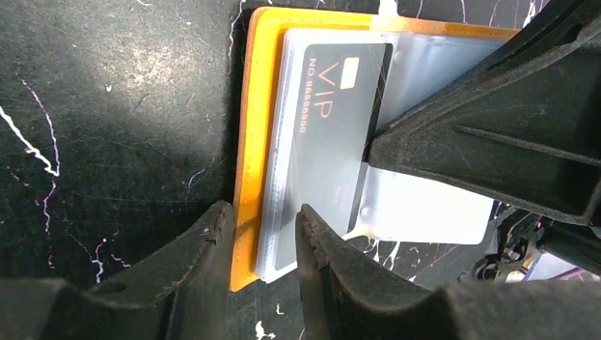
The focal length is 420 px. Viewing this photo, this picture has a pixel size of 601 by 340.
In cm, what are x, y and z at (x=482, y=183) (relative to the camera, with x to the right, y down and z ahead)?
(7.0, 0.5, 16.7)

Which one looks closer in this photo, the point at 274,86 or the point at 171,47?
the point at 171,47

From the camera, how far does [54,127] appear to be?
0.100 metres

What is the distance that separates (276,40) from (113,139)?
57 mm

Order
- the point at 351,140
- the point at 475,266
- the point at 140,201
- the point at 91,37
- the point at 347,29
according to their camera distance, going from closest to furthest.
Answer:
1. the point at 91,37
2. the point at 140,201
3. the point at 347,29
4. the point at 351,140
5. the point at 475,266

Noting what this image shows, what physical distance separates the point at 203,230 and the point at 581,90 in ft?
0.438

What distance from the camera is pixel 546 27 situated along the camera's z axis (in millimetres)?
149

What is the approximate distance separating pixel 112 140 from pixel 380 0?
0.113 m

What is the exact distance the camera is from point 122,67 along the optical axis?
10.6cm

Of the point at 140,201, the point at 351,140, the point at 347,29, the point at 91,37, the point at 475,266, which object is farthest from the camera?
the point at 475,266

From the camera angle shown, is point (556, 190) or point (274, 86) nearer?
point (274, 86)

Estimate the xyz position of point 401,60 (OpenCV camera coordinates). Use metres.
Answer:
(0.040, -0.043, 0.167)

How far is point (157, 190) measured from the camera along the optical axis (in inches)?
5.04

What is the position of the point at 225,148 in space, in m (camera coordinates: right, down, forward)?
(-0.026, -0.007, 0.139)

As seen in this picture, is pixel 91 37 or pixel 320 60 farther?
pixel 320 60

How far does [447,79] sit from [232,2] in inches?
3.84

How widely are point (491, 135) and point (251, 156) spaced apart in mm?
89

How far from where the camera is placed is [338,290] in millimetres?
74

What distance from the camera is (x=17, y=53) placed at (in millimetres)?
89

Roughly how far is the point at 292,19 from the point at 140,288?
93mm

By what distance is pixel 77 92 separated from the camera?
101mm

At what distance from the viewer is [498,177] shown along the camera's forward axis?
16.8cm

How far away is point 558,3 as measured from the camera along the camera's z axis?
15.3cm
